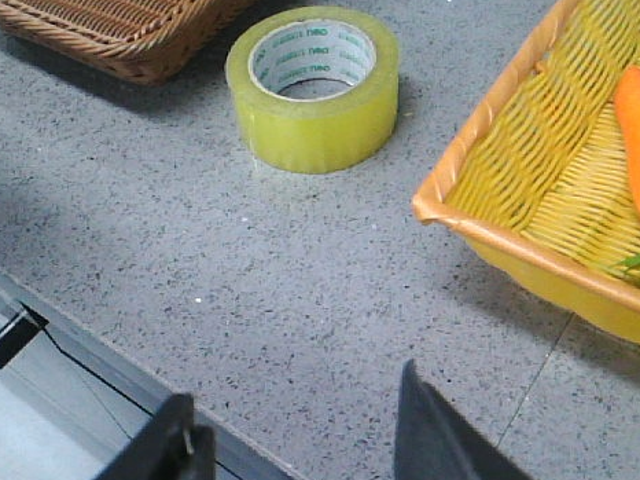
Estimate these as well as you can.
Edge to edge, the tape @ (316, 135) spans 0.10 meters.
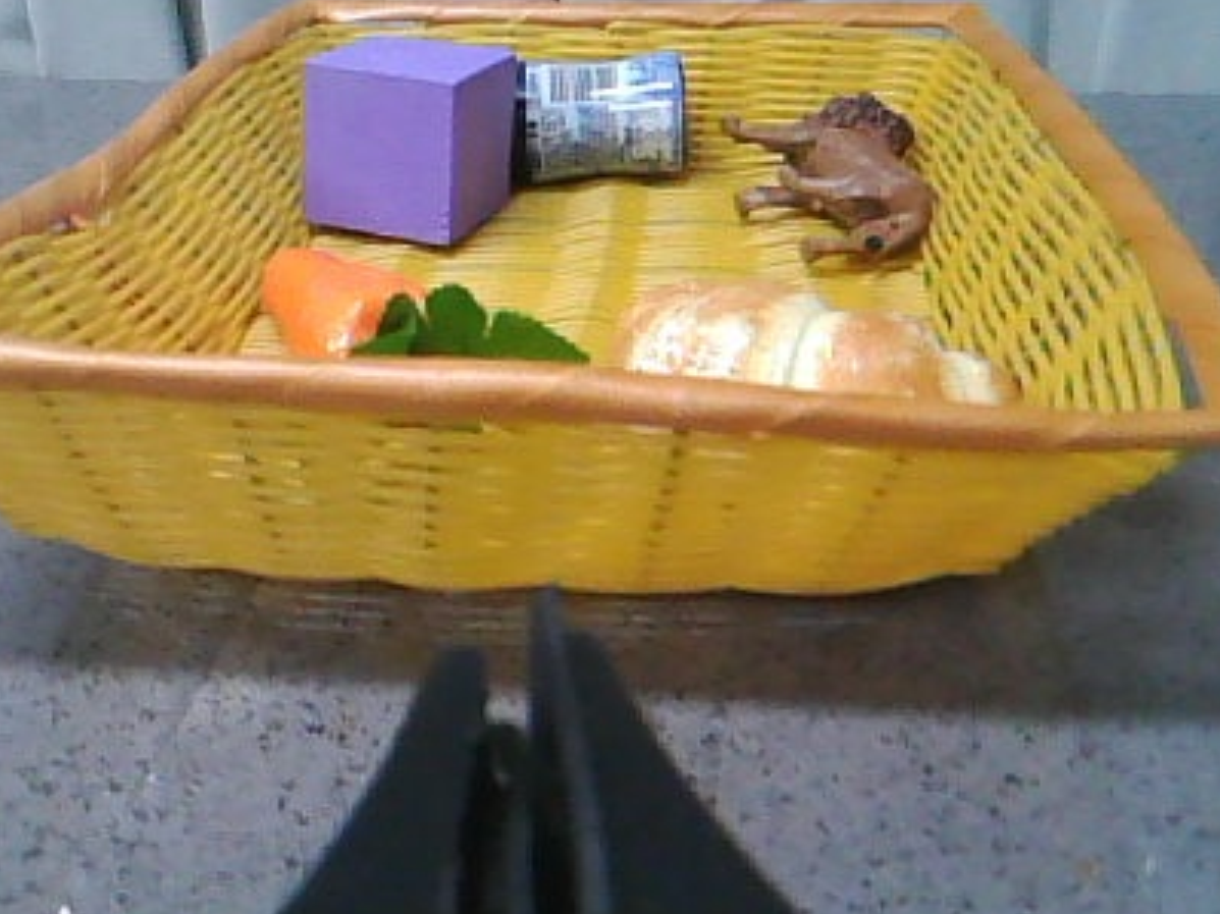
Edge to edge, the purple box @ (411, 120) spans 0.08 meters.
